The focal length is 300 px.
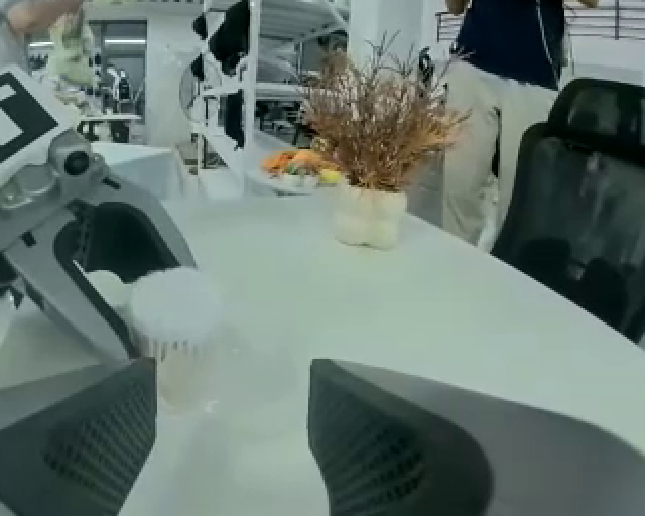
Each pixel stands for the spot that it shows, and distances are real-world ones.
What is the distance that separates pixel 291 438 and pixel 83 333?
135 mm

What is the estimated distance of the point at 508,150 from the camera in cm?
88.6

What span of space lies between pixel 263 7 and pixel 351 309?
1458 mm

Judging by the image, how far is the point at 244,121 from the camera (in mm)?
1171

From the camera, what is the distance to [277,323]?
268mm

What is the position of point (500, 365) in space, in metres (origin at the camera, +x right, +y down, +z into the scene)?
(0.163, 0.099, 0.270)

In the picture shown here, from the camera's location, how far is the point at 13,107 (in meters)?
0.101

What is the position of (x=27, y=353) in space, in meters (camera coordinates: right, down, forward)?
(-0.223, 0.088, 0.166)

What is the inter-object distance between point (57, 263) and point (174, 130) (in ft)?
18.593

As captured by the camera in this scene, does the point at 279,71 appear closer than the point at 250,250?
No

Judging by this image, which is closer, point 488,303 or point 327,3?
point 488,303

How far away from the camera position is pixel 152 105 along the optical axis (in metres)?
4.279

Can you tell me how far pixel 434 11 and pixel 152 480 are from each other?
8983mm

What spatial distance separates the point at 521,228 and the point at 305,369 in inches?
29.95

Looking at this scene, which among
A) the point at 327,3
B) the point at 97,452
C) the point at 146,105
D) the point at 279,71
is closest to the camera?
the point at 97,452

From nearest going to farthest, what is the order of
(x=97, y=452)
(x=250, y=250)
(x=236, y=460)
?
(x=97, y=452) < (x=236, y=460) < (x=250, y=250)

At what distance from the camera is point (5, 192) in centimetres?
10.4

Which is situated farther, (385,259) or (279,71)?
(279,71)

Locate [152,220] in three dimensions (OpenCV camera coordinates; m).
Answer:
(-0.113, -0.023, 0.180)

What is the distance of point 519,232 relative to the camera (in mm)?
766

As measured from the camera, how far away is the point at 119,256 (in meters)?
0.201

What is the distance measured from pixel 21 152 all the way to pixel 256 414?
0.213 m

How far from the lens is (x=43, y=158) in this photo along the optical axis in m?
0.121
